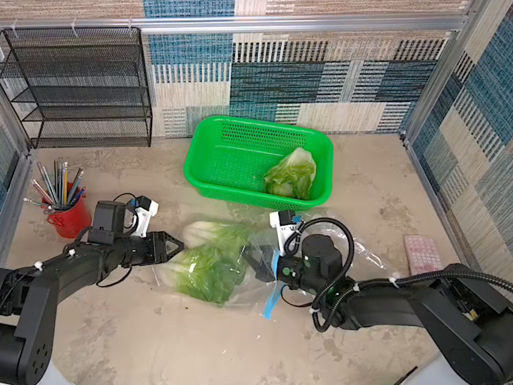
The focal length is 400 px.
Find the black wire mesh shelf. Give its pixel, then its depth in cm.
(69, 86), 110.8 cm
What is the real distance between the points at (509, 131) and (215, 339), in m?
0.767
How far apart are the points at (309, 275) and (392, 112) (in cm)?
70.7
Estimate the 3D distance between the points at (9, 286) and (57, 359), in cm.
40.7
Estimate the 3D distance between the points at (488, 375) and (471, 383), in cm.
3.9
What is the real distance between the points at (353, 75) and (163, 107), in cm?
54.2
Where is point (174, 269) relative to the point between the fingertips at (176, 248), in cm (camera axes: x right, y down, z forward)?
0.0, 3.8, -5.4
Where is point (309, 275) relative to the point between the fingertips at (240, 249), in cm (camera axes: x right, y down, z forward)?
11.3, 2.2, -14.5
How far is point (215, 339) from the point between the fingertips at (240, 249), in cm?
19.6
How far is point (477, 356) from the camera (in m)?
0.448
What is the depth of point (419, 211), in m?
1.073
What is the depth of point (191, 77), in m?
1.101
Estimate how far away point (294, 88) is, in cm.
113.6
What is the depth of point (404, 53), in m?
1.052
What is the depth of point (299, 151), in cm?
108.8
